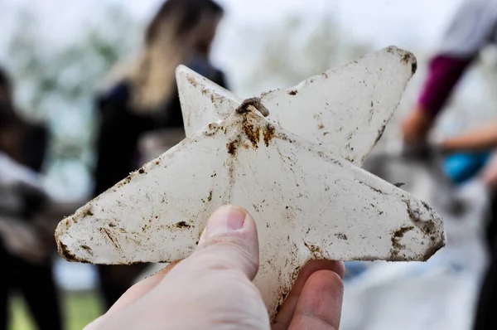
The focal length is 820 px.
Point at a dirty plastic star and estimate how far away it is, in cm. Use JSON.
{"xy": [268, 180], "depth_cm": 32.4}
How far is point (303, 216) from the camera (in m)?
0.33
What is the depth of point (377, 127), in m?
0.35
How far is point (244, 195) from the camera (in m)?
0.33
